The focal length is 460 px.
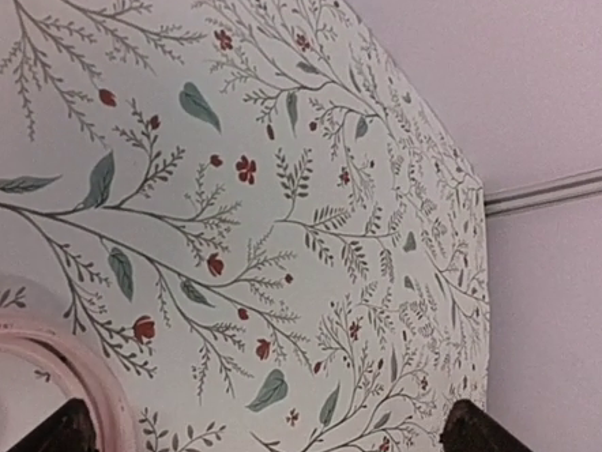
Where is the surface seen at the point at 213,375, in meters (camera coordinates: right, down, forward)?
(-0.042, 0.074, 0.218)

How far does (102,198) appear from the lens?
0.184 meters

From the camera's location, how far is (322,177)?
1.057ft

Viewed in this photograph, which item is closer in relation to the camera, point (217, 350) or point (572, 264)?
point (217, 350)

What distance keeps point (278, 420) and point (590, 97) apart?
50.9cm

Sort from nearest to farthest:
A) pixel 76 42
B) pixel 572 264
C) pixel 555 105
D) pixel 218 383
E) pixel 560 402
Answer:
pixel 76 42
pixel 218 383
pixel 555 105
pixel 560 402
pixel 572 264

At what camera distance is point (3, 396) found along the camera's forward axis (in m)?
0.136

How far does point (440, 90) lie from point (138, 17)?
400 millimetres

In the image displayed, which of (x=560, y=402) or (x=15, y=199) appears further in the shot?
(x=560, y=402)

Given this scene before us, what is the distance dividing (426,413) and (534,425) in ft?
0.966

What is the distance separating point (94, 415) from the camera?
163 mm

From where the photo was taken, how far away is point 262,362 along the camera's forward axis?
0.246 m

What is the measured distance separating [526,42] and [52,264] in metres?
0.475

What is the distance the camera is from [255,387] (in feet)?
0.784

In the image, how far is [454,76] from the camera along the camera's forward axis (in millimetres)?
491

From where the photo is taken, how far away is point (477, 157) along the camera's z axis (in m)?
0.636

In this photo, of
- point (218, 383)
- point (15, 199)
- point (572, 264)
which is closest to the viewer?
point (15, 199)

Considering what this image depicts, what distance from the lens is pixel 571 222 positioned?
0.655 metres

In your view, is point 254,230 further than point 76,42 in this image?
Yes

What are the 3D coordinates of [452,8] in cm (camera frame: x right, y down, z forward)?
(15.1, -20.8, 40.3)

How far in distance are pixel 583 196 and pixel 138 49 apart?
0.694 metres

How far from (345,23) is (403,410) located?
34.7 cm

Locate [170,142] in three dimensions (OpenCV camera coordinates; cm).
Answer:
(-6.4, -4.1, 21.8)
